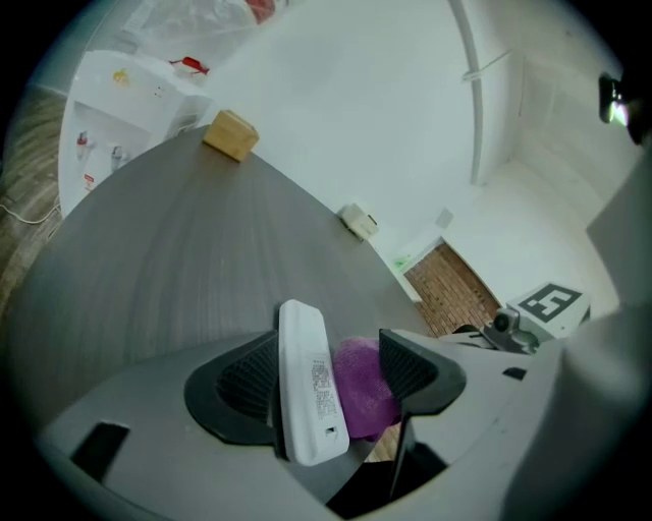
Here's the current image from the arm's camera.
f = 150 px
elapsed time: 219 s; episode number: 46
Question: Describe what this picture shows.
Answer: A fisheye view from a gripper shows a long white object and a fuzzy purple item between its black jaws, with a grey table, a wooden block and white walls beyond.

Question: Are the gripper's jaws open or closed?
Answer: The jaws are partly open, with a white object and something purple between them.

Question: how far away is the white remote control at (308,383) from the camera in this shot
Measure in inches.
Answer: 3.1 inches

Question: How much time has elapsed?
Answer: The elapsed time is 219 s.

Question: Pick the nearer of pixel (235,215) and pixel (288,233).
Answer: pixel (235,215)

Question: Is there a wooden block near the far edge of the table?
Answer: Yes, a light brown wooden block sits near the far edge.

Question: Please report the distance between the lens and pixel (297,306). Measure in inches.
Answer: 4.6 inches

